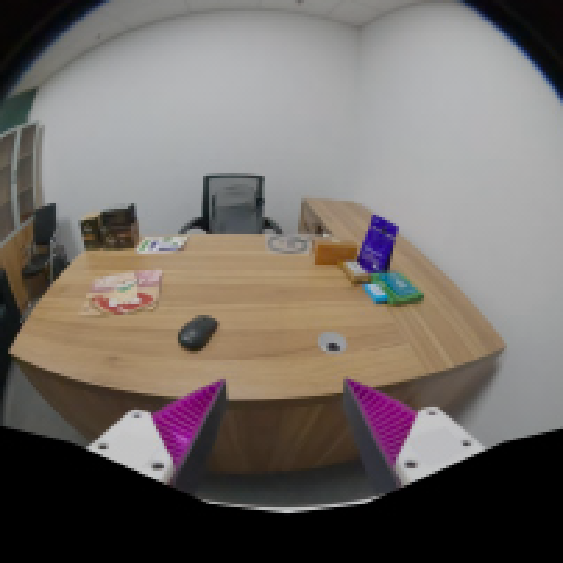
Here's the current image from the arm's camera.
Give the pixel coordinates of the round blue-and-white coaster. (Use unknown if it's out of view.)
unknown
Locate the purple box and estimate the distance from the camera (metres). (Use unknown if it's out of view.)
(380, 243), 0.793 m
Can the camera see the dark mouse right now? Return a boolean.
True
